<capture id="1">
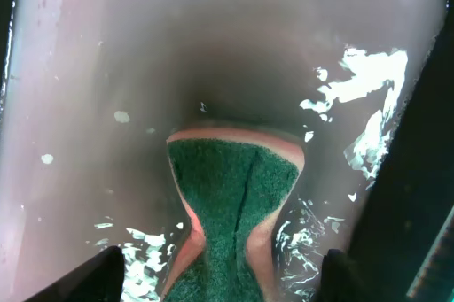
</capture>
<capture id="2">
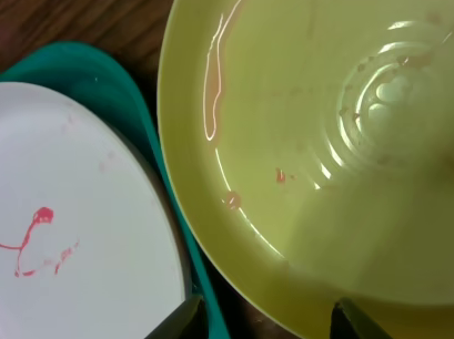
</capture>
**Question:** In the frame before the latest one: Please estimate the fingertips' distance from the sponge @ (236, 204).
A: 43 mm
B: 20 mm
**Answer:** B

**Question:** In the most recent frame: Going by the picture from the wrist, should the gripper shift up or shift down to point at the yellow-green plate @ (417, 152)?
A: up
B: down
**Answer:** A

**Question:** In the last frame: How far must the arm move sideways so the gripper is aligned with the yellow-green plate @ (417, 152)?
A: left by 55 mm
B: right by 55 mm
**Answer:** B

